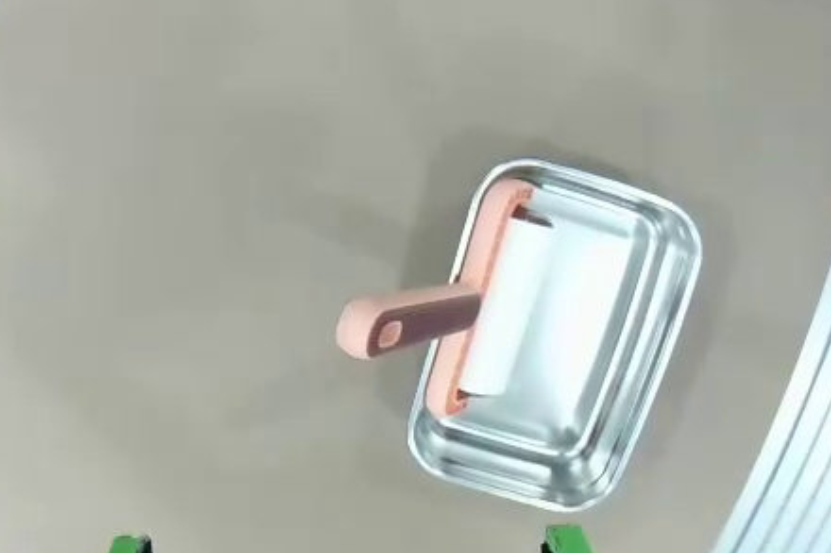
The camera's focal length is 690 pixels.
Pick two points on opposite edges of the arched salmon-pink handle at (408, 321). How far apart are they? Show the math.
True size ≈ 2.2 cm
Edge pixels: (404, 291), (412, 343)
Size in the image = √((412 - 404)² + (343 - 291)²) = 53 px
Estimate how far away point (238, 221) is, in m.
0.419
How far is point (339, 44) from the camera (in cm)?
37.9
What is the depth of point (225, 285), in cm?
43.3
